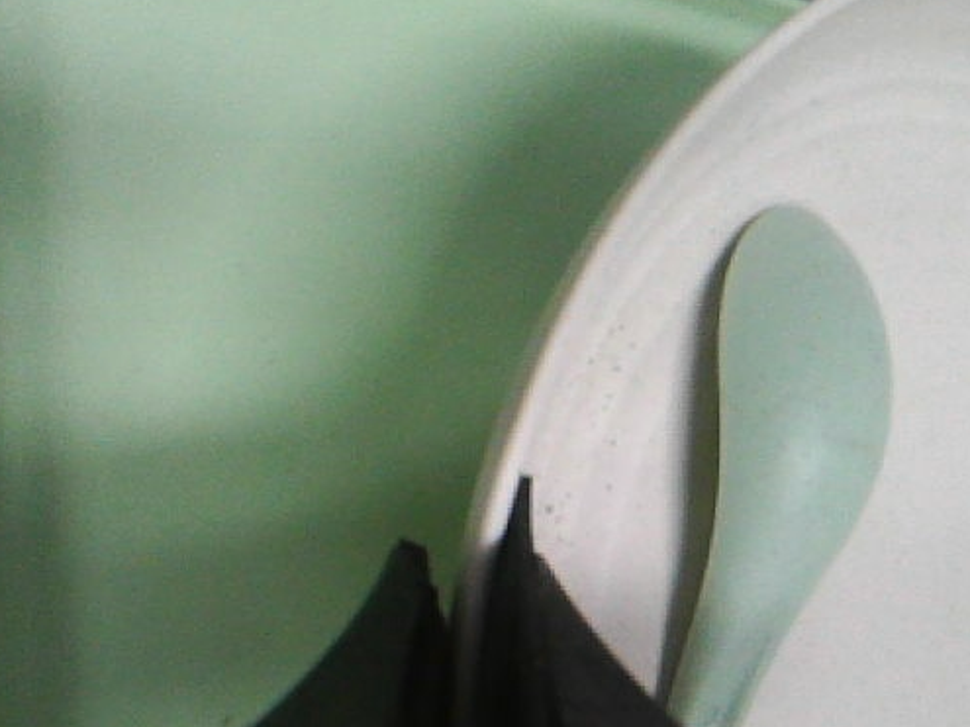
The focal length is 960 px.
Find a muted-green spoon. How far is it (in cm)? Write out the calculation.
Location: (804, 355)
Edge pixels: (764, 666), (823, 223)
Apparent size = sqrt((823 - 764)^2 + (666 - 223)^2) = 447 px
True size: about 8.6 cm
Distance from the camera = focal length * true size / apparent size = 960 * 8.6 / 447 = 18.5 cm
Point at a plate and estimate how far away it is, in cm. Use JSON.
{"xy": [921, 110], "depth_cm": 18.3}
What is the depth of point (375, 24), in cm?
19.8
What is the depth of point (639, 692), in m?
0.088
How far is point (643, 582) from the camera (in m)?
0.175
